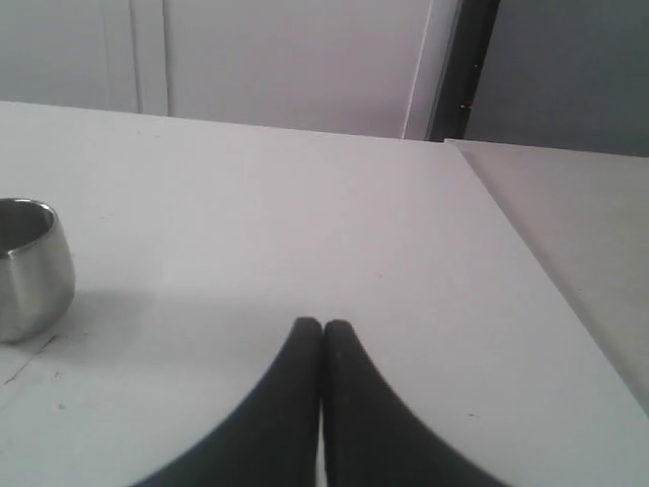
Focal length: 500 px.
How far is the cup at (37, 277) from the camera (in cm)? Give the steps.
True size: about 9.2 cm
Edge pixels: (37, 201), (37, 333)
Size in the image = 333 - 201 = 132 px
Distance = focal length * true size / size in the image = 500 * 9.2 / 132 = 34.8 cm
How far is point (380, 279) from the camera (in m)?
0.468
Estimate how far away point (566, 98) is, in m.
0.883
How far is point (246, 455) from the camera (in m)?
0.066
